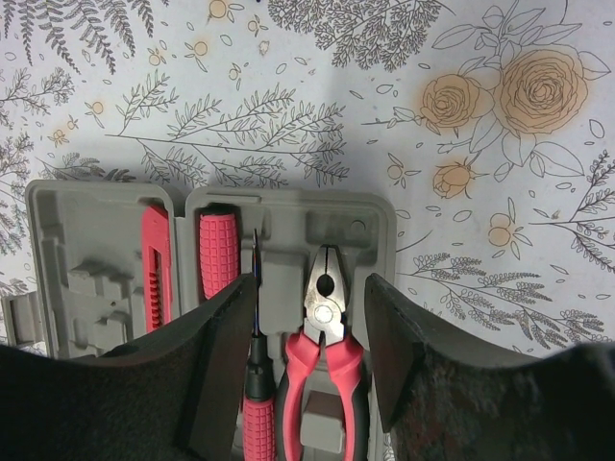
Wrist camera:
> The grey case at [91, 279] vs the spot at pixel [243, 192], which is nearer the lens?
the spot at pixel [243, 192]
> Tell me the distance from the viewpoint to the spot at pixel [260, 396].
23.1cm
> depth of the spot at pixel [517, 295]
19.8cm
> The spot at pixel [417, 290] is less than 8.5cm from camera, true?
no
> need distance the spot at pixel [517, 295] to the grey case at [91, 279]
26.7cm
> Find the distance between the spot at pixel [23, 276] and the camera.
30.7cm
